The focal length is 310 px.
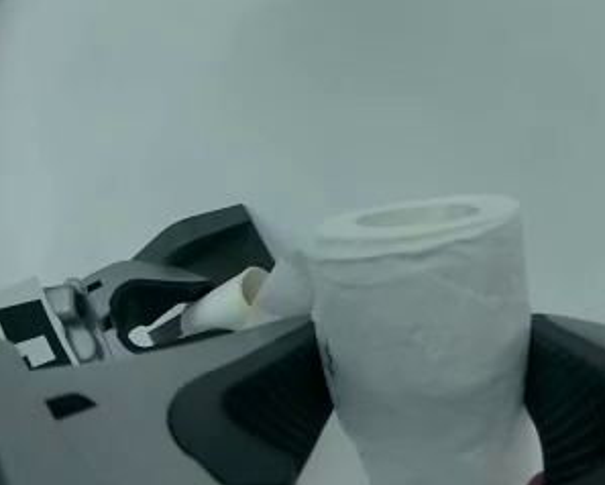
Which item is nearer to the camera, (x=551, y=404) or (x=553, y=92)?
(x=551, y=404)

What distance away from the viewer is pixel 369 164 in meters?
0.28

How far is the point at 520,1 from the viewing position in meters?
0.16

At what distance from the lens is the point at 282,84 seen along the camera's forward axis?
294mm

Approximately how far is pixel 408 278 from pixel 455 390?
4.2cm

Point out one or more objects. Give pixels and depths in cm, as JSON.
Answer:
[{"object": "new roll", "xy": [424, 329], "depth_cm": 8.2}]

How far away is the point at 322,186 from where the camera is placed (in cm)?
30.4

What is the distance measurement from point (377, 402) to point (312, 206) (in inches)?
9.25

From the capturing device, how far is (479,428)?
0.09 m

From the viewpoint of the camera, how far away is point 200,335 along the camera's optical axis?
303mm

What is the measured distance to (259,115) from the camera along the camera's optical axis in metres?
0.32

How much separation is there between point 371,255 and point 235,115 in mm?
300

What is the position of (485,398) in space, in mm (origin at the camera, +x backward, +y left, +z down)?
(-87, -54, 54)

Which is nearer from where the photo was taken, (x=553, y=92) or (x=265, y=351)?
(x=265, y=351)

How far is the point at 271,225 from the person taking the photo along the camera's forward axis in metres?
0.34

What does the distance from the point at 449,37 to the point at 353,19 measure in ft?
0.31

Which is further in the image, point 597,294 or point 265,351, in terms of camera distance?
point 597,294

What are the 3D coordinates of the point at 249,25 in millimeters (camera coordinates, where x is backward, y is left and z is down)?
(-295, 74, -225)
